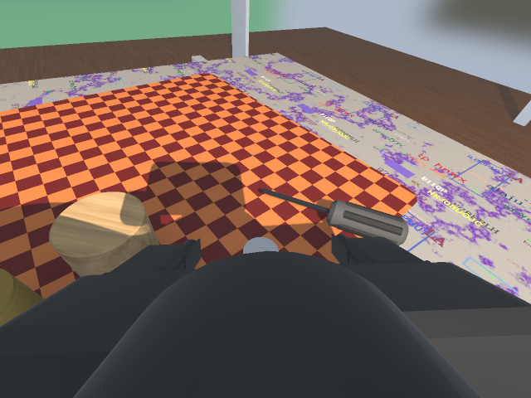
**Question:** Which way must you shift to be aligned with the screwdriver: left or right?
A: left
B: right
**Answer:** B

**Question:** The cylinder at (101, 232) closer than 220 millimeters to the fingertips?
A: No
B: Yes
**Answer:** B

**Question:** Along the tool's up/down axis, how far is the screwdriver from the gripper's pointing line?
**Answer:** Up by 14 millimeters

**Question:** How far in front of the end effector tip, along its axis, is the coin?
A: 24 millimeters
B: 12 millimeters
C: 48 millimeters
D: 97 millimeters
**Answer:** B

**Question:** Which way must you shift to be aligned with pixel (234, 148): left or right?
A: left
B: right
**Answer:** A

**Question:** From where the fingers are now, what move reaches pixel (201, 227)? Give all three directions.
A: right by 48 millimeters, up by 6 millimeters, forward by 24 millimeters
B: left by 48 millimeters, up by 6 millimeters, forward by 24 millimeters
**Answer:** B

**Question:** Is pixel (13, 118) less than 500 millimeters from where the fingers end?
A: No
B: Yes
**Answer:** B

